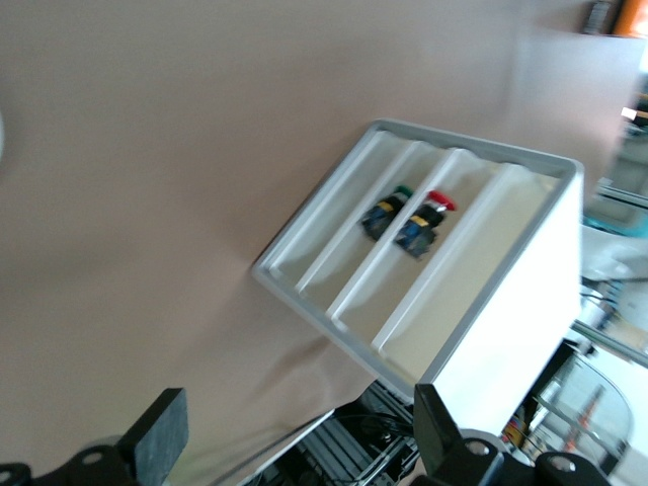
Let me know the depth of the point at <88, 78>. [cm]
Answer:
I'd say 33.8 cm.
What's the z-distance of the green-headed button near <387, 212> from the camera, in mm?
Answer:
The depth is 493 mm.
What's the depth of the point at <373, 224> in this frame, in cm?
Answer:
Roughly 49.2 cm from the viewpoint.
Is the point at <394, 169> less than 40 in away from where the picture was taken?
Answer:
Yes.
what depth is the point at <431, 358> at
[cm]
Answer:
Estimated at 35.7 cm.
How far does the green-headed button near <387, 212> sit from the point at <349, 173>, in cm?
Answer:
Looks like 9.1 cm.
